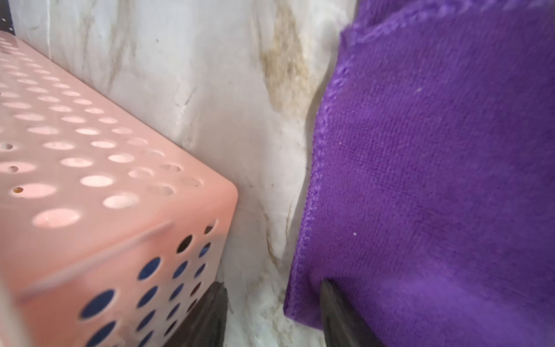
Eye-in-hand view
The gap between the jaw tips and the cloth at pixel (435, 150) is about 8.5 cm.
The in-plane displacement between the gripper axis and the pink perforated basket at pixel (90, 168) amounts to 6.5 cm left and 6.1 cm up.
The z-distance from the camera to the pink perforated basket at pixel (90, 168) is 6.8 cm.
